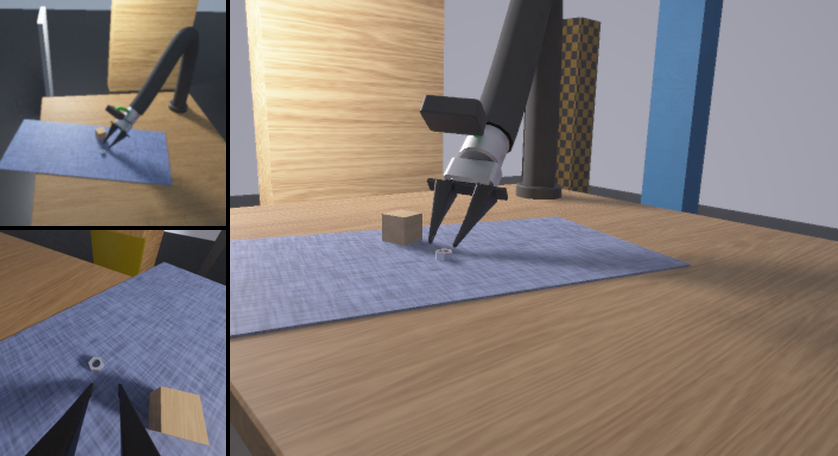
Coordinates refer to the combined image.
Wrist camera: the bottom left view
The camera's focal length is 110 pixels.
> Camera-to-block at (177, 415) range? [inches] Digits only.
3.5
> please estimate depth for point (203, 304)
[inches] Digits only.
8.8
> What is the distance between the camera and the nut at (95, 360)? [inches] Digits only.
5.7
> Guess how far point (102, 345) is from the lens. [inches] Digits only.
6.4
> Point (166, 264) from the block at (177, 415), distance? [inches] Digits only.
14.8
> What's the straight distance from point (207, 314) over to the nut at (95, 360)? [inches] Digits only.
8.7
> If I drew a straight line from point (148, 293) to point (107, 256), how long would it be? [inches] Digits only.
48.2
